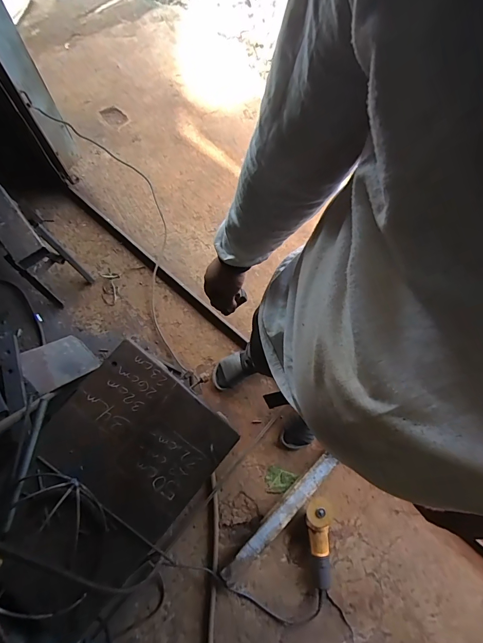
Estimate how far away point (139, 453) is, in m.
0.690
